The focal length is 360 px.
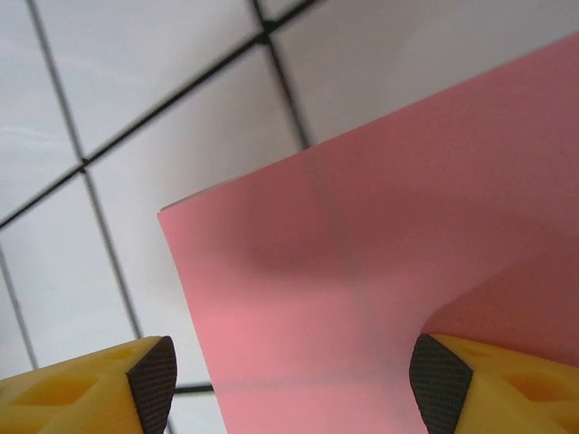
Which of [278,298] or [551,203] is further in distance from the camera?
[278,298]

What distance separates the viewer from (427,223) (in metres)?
0.086

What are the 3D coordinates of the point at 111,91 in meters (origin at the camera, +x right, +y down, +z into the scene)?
(-0.067, -0.049, 0.134)

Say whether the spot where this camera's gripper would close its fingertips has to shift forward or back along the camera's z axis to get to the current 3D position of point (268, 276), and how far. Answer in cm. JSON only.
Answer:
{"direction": "forward", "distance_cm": 1.8}

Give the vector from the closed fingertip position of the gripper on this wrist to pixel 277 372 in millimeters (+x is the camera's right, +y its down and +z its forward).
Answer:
(-6, 14, 22)

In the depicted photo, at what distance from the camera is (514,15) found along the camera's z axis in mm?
72

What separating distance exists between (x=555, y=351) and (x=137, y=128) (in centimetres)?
14.0

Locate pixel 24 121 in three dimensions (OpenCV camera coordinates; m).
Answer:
(-0.125, -0.047, 0.167)

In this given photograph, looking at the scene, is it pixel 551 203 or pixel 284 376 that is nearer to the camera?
pixel 551 203

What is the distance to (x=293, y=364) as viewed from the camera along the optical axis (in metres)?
0.111

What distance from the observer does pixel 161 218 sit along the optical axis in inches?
5.14

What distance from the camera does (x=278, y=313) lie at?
0.365 feet

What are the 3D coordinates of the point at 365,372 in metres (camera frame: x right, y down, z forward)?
(0.021, 0.042, 0.099)

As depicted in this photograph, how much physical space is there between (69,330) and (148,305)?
0.066m

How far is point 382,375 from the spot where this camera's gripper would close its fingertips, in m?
0.025

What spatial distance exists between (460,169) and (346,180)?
0.027m

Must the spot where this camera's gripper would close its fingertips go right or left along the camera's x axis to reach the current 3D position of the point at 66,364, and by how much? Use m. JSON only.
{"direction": "left", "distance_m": 0.048}

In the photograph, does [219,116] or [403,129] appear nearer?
[403,129]

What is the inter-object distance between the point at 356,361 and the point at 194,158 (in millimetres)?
81

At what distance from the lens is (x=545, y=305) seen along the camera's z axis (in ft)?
0.250

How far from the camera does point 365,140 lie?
9.0cm

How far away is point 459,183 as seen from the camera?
0.081 m

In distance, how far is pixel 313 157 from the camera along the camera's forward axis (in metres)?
0.098

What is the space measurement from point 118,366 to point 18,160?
15.4 cm

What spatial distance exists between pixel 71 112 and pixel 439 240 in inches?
5.92
